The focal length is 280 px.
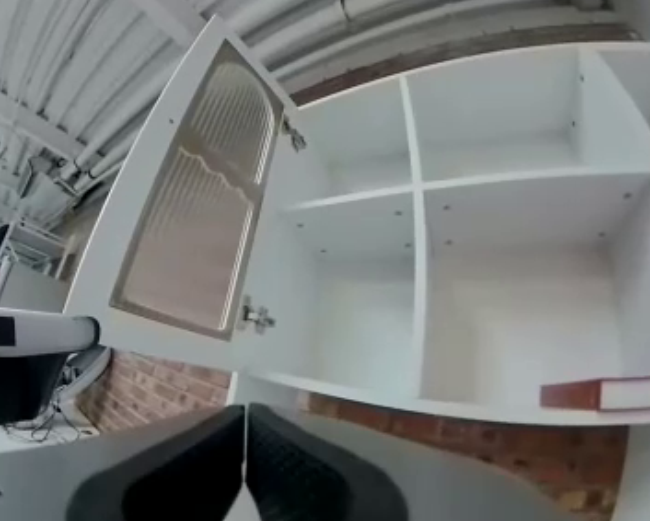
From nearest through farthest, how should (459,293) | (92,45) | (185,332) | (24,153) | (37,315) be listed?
(37,315) < (185,332) < (459,293) < (92,45) < (24,153)

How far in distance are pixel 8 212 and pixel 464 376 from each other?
18.664 feet

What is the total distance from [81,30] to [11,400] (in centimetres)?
223.8

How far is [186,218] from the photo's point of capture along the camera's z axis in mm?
364

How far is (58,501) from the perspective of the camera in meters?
0.025

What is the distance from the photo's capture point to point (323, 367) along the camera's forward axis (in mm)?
634

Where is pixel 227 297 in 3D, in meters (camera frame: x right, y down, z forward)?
(-0.155, 0.060, 0.425)

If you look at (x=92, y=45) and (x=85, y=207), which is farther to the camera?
(x=85, y=207)

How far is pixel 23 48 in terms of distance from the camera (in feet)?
3.161

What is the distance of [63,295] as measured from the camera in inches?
60.33

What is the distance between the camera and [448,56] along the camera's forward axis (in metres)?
0.987

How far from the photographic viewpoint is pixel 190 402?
81.7 cm

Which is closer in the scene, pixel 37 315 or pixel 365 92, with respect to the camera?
pixel 37 315

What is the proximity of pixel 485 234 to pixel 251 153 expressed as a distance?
0.480 metres

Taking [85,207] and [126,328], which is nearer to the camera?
[126,328]

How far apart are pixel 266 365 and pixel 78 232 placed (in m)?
2.983

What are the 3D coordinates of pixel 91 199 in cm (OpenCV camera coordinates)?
(-258.1, -73.4, 238.0)

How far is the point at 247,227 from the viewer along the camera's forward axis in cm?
48.0

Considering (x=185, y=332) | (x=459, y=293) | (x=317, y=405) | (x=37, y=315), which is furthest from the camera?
(x=317, y=405)

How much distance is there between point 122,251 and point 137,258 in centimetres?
2.2

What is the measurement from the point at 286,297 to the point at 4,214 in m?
5.383

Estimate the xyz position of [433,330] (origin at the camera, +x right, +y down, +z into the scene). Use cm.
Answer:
(23.0, 14.3, 58.4)

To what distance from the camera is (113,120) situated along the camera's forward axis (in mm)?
1362
